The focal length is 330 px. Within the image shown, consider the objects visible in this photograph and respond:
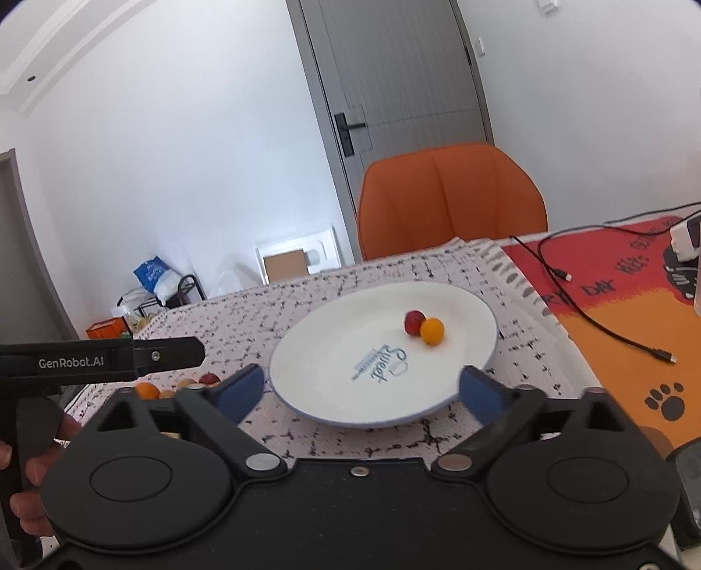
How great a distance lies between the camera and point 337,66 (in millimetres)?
1406

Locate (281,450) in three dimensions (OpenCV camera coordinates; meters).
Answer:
(-0.063, 0.129, 0.235)

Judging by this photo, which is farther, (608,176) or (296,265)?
(296,265)

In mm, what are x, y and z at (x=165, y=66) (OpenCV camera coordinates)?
(-1158, -1328, 1349)

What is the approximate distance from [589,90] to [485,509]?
1070mm

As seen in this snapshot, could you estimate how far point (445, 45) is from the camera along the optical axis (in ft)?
4.371

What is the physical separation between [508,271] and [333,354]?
243 millimetres

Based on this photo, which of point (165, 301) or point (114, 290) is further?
point (114, 290)

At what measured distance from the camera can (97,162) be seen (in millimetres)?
1566

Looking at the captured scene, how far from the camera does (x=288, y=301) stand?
49.2cm

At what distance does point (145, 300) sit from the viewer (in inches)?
72.33

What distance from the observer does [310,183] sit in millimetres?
1682

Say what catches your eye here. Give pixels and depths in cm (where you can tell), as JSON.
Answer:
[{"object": "small orange fruit", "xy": [432, 330], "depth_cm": 30.5}, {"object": "black cable", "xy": [607, 331]}, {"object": "white plate", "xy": [333, 351], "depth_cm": 33.5}]

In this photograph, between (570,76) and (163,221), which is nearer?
(570,76)

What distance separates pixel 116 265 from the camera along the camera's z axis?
74.36 inches

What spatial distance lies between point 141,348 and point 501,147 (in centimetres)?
173.9

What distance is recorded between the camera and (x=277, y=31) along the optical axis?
4.297 feet

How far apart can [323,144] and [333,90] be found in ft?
0.995
